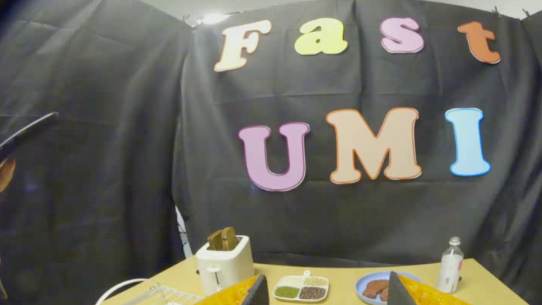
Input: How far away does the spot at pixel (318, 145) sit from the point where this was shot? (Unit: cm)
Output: approximately 97.7 cm
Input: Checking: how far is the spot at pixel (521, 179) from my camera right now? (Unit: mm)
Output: approximately 619 mm
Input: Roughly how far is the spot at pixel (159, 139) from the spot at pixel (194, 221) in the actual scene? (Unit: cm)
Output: approximately 49.2 cm
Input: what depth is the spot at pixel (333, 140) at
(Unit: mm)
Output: approximately 957 mm
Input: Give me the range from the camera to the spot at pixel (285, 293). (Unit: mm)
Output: approximately 616 mm
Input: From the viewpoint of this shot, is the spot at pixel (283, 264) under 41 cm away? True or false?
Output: false
